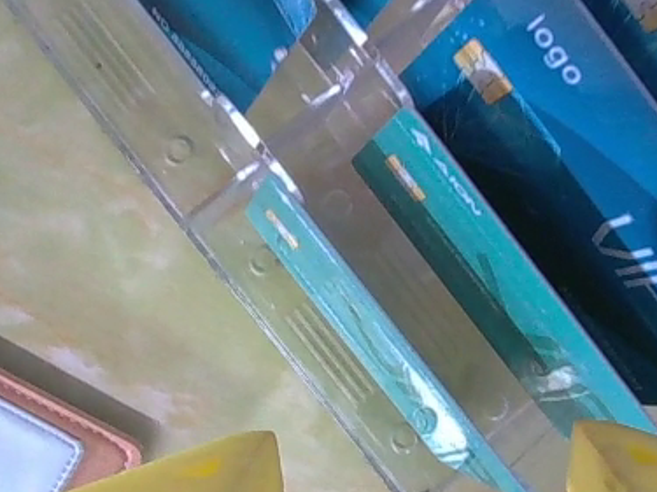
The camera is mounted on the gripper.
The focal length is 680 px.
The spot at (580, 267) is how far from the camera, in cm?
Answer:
Roughly 13 centimetres.
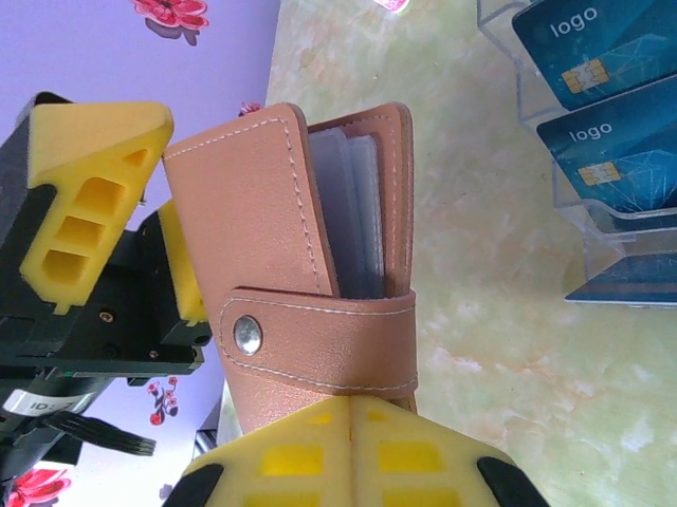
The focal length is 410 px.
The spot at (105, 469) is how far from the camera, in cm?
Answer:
Roughly 55 centimetres.
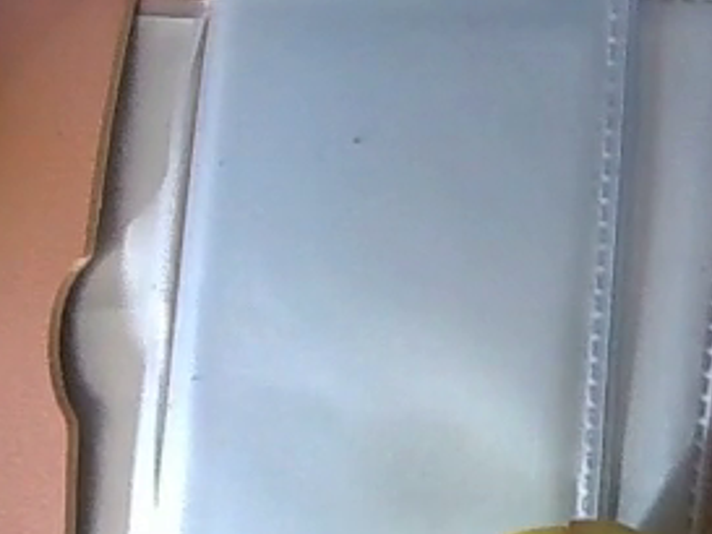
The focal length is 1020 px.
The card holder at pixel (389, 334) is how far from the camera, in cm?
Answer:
Roughly 11 centimetres.
